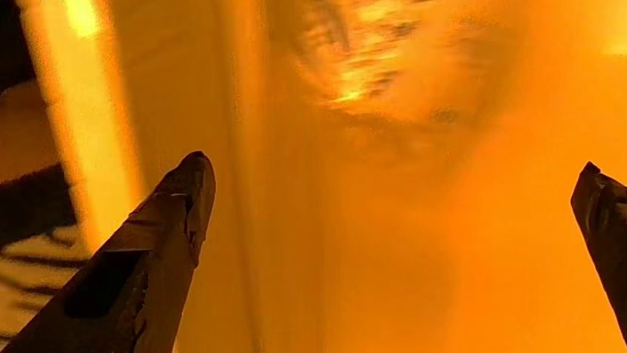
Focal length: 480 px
Order the spot at pixel x=259, y=255 and the spot at pixel x=321, y=290 by distance to the camera: which is closest?
Answer:
The spot at pixel x=259, y=255.
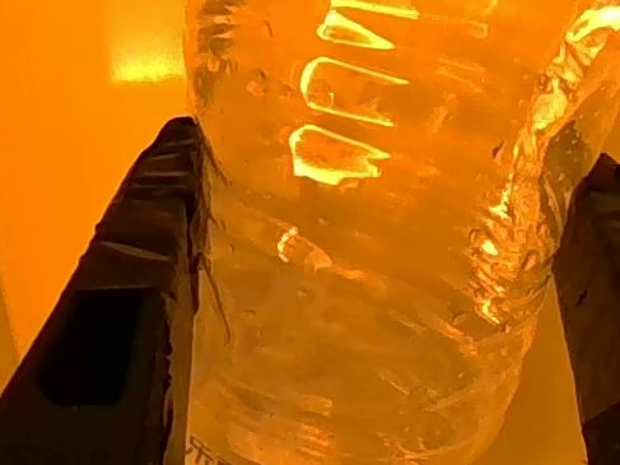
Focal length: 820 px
Order the spot at pixel x=4, y=312 and the spot at pixel x=171, y=74 by distance to the camera: which is closest?
Answer:
The spot at pixel x=171, y=74.
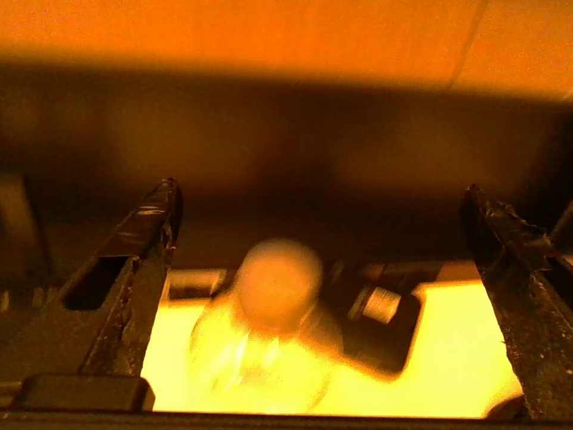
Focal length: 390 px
Order the spot at pixel x=385, y=336 and the spot at pixel x=2, y=321 by distance to the camera: which is closest?
Answer:
The spot at pixel x=2, y=321.
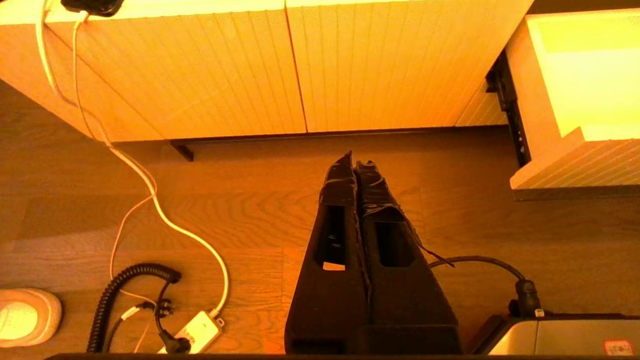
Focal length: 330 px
Order the spot at pixel x=492, y=157 and the spot at pixel x=240, y=23 by distance to the camera: which is closest?
Answer:
The spot at pixel x=240, y=23.
